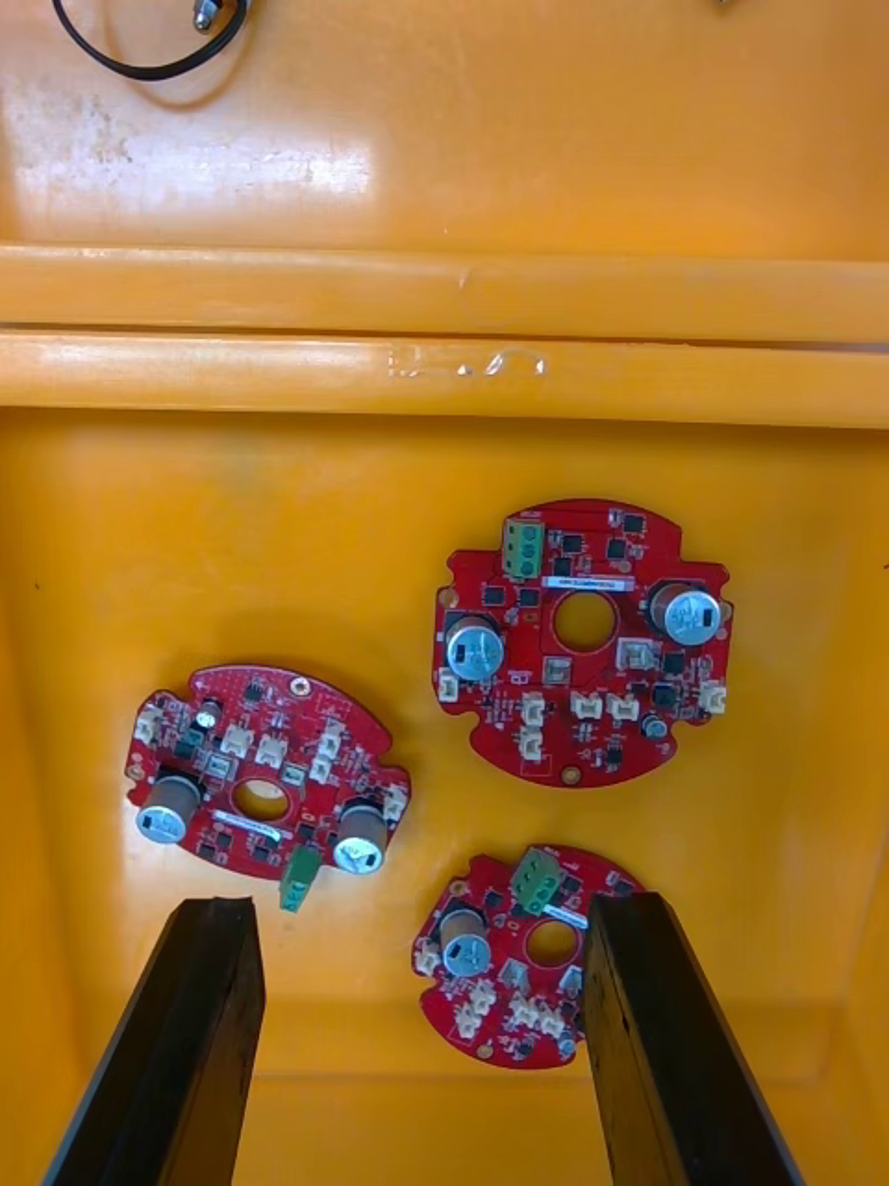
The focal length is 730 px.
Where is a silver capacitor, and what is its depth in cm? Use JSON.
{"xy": [171, 805], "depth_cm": 23.0}
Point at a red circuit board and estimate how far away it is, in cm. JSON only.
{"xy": [619, 553], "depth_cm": 22.1}
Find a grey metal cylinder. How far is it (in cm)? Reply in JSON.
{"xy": [463, 940], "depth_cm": 24.3}
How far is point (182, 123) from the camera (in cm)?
18.9
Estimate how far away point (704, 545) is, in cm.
22.4
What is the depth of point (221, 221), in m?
0.197
